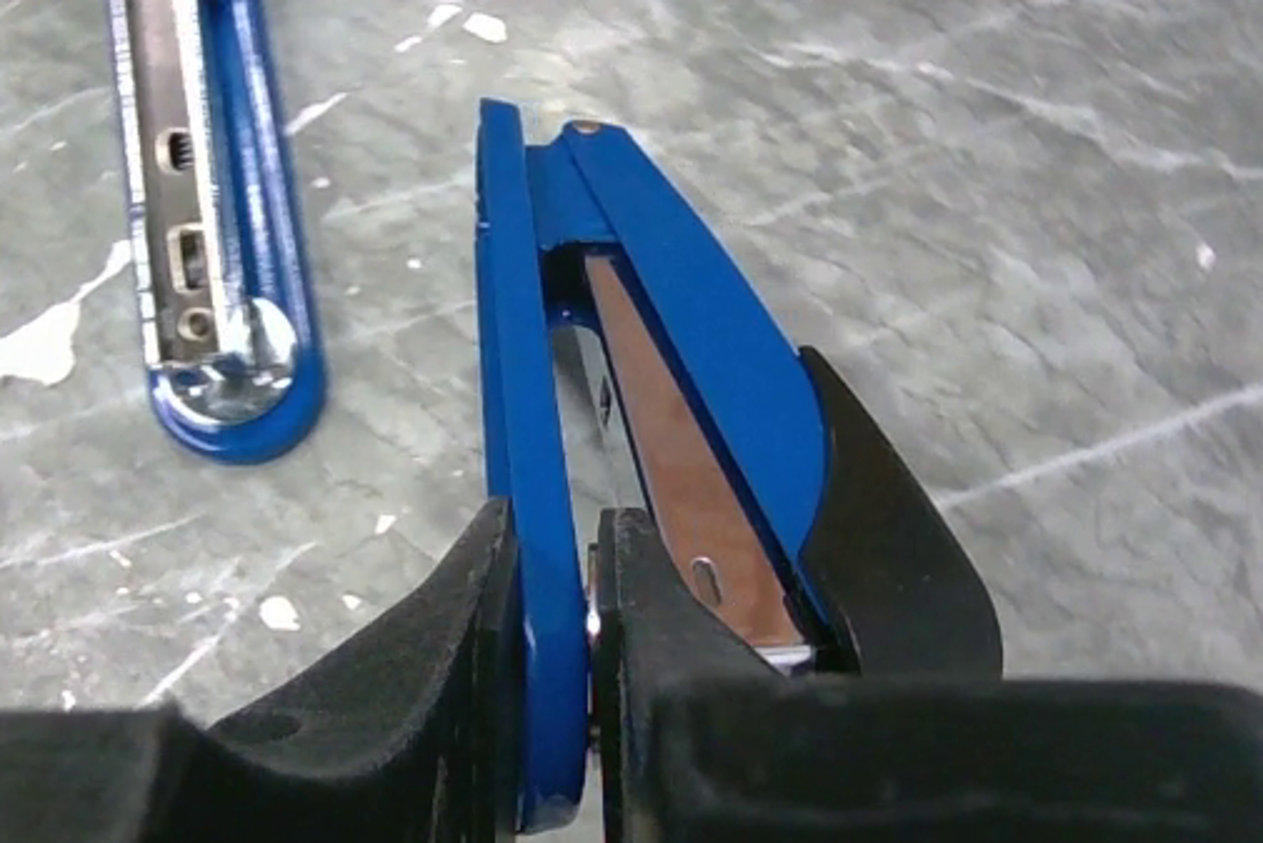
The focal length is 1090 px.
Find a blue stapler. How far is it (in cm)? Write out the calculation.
Pixel: (236, 366)
Opposite edges: (121, 140), (277, 118)
Span in the image = √((277 − 121)² + (140 − 118)²) = 158 px
Real span ≈ 3.5 cm
Distance = focal length × real span ÷ span in the image = 1090 × 3.5 ÷ 158 = 24.1 cm
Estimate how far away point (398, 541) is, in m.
0.233
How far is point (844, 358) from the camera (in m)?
0.245
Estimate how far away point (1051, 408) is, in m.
0.245
